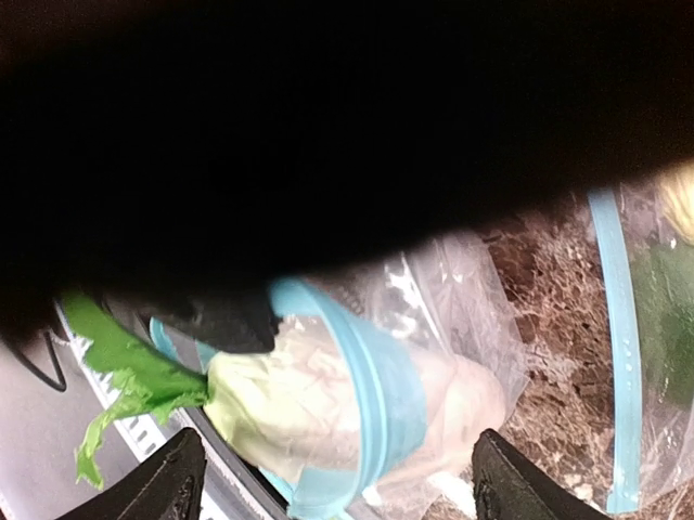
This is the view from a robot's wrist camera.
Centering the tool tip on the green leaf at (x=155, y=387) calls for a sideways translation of 2 in to the left.
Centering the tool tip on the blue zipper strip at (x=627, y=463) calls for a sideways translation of 5 in to the right.
